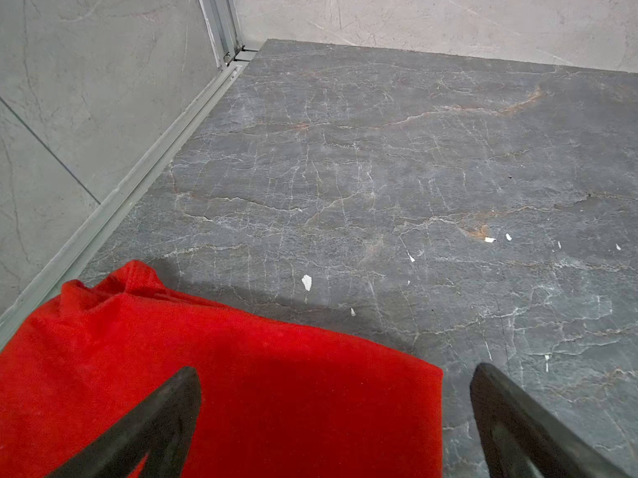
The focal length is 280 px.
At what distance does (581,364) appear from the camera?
143 millimetres

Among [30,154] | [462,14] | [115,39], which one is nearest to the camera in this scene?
[30,154]

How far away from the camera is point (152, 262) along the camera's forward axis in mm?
201

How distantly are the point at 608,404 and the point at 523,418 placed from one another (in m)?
0.12

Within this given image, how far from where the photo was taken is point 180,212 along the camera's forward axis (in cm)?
22.6

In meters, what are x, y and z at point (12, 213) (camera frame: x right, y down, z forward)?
(-0.235, -0.019, 0.228)

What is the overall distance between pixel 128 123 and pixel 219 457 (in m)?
0.32

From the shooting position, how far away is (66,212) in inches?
10.50

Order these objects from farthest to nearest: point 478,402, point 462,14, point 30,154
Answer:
point 462,14 → point 30,154 → point 478,402

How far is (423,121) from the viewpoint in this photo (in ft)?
0.90

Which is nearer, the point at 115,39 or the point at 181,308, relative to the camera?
the point at 181,308

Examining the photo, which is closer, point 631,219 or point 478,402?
point 478,402

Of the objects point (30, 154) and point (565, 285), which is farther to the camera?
point (30, 154)

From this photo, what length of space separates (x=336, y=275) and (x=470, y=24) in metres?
0.36

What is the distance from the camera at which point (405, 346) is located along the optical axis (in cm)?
15.6

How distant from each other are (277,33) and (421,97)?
24.3 cm

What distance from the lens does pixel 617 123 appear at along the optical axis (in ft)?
0.82

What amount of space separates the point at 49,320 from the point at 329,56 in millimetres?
376

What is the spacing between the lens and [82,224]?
282 millimetres

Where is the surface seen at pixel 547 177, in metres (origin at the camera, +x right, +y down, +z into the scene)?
(0.191, -0.048, 0.219)

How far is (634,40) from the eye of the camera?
1.002 feet

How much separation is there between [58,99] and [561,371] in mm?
401

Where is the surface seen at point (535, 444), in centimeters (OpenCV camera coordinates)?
(5.2, 4.6, 6.5)
